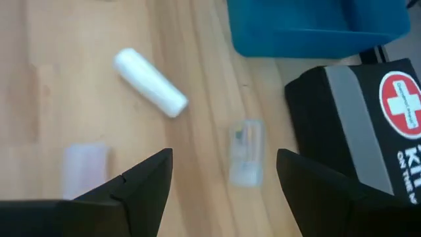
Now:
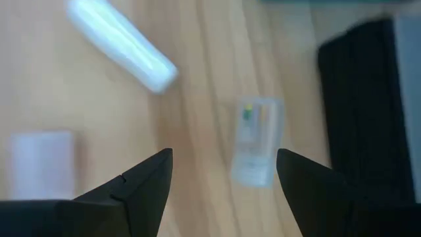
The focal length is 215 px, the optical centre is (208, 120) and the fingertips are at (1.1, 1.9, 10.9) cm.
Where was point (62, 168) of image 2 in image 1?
[95, 174]
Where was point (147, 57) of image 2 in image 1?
[166, 90]
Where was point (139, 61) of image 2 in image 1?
[161, 93]
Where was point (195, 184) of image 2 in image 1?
[200, 190]
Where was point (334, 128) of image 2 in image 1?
[302, 142]
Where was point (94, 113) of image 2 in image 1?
[123, 131]
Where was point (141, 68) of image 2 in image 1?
[161, 97]
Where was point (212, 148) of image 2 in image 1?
[212, 160]
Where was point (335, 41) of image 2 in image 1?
[294, 83]
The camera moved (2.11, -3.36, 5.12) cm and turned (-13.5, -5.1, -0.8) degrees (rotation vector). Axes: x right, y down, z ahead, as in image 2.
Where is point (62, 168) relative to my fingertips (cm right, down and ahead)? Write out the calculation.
In image 1: (95, 174)
Lens distortion: small
With the camera's turn undone = (95, 174) rotated by (13.5, 5.1, 0.8) degrees = (121, 120)
Disparity in x = 121 − 62 = 59 px
Pixels from centre = 121 − 208 = -87 px
Depth = (focal length × move right − pixels from centre × move ahead) / disparity = (215 × 2.11 − (-87) × 5.12) / 59 = (453.65 − (-445.44)) / 59 = 899.09 / 59 = 15.2 cm
Right of the camera ≈ -10.5 cm
Down from the camera ≈ 3.4 cm
Offset = (right, down, depth) − fingertips = (-10.5, 3.4, 15.2) − (1.1, 1.9, 10.9) = (-11.6, 1.5, 4.3) cm
Between the fingers? no
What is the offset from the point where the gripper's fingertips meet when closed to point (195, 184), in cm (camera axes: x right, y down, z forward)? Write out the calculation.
In image 1: (200, 190)
Lens distortion: small
With the camera's turn undone = (200, 190) rotated by (13.5, 5.1, 0.8) degrees = (219, 137)
Disparity in y = 137 − 184 = -47 px
Pixels from centre = 137 − 120 = 17 px
Depth = (focal length × move down − pixels from centre × move ahead) / disparity = (215 × (-3.36) − 17 × 5.12) / (-47) = (-722.4 − 87.04) / (-47) = -809.44 / (-47) = 17.2 cm
Right of the camera = (x − centre x) × depth / focal length = (195 − 208) × 17.2 / 215 = -1.0 cm
Down from the camera = (y − centre y) × depth / focal length = (184 − 120) × 17.2 / 215 = 5.1 cm
Offset = (right, down, depth) − fingertips = (-1.0, 5.1, 17.2) − (1.1, 1.9, 10.9) = (-2.1, 3.2, 6.3) cm
Between the fingers? no
